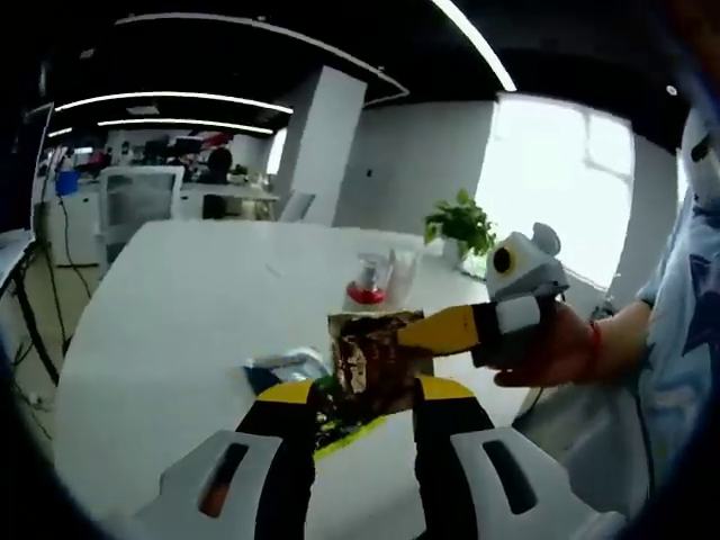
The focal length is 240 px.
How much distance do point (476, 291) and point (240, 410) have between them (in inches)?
32.11

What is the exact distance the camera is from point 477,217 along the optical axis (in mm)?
1080

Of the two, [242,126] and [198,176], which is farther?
[242,126]

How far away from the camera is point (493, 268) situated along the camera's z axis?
0.666 feet

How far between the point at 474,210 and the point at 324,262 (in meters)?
0.818

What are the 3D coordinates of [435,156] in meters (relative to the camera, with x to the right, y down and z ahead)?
(0.891, -1.406, 2.642)

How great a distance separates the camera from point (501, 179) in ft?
6.954

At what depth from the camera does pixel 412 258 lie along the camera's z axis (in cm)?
28.4

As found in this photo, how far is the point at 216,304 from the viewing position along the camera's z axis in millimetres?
365

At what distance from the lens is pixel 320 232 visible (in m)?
1.103

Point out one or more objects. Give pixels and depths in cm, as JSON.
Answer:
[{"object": "brown patterned packet", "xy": [369, 352], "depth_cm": 12.6}, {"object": "green-edged sachet", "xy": [343, 433], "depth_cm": 21.0}, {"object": "desk", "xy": [191, 303], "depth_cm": 34.1}, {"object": "white tabletop", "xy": [191, 326], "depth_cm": 28.9}, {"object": "white tube", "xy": [402, 276], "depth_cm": 28.2}, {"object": "bluish pouch", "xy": [281, 367], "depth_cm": 27.8}]

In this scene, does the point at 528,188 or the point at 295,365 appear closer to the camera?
the point at 295,365

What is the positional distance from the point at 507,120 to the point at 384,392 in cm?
299.9

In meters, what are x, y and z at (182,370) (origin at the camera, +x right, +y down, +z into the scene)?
(-0.223, 0.124, 0.210)

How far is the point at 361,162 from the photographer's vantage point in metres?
3.542

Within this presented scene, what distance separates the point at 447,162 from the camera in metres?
2.549

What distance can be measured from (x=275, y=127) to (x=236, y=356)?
5397 mm
